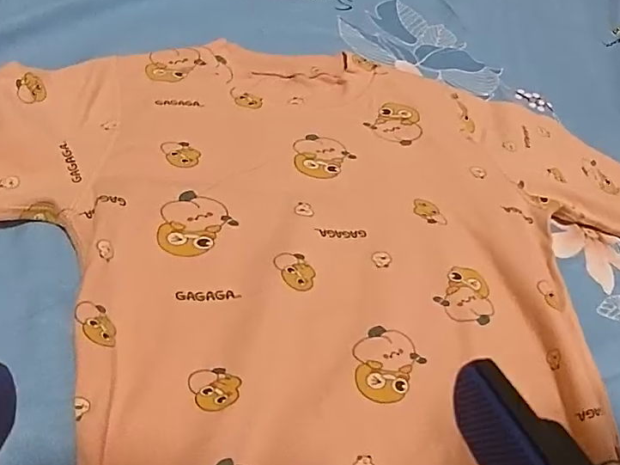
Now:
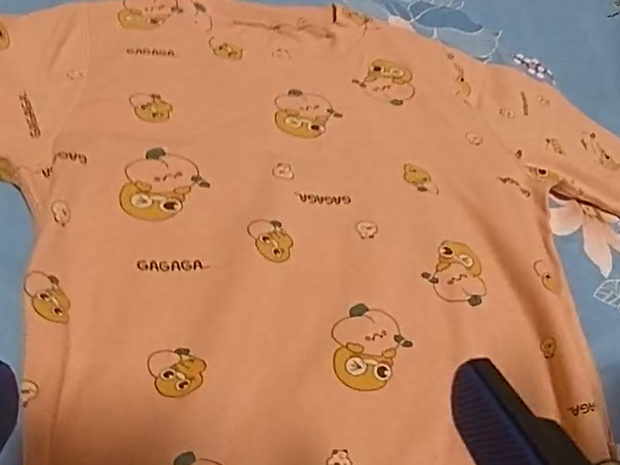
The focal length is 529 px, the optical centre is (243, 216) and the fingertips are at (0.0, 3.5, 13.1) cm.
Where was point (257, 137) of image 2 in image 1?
[278, 179]
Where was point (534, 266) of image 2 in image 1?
[538, 285]
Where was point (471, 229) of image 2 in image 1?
[478, 256]
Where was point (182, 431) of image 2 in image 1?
[221, 440]
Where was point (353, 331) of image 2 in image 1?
[372, 350]
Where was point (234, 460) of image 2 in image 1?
out of view
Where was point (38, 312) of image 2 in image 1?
[88, 337]
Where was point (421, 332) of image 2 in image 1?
[434, 349]
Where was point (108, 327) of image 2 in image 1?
[151, 350]
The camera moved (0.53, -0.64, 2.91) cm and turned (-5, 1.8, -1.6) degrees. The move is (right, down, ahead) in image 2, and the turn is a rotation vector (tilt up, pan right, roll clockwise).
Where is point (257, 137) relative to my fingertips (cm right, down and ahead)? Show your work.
In image 1: (278, 179)
Lens distortion: small
Without the rotation = (278, 179) rotated by (5, -1.8, 1.6) degrees = (263, 133)
Disparity in x = 263 − 257 = 6 px, too small to triangulate
Depth by eye ≈ 31.5 cm
Right of the camera = (x − centre x) × depth / focal length = (257 − 243) × 31.5 / 529 = 0.8 cm
Down from the camera = (y − centre y) × depth / focal length = (137 − 216) × 31.5 / 529 = -4.7 cm
Offset = (right, down, depth) − fingertips = (0.8, -4.7, 31.5) − (0.0, 3.5, 13.1) = (0.8, -8.2, 18.4) cm
Between the fingers? no
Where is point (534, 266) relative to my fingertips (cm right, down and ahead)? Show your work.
In image 1: (538, 285)
Lens distortion: too large to triangulate
Depth by eye ≈ 28.8 cm
Right of the camera ≈ 17.9 cm
Down from the camera ≈ 3.1 cm
Offset = (right, down, depth) − fingertips = (17.9, 3.1, 28.8) − (0.0, 3.5, 13.1) = (17.9, -0.4, 15.7) cm
Between the fingers? no
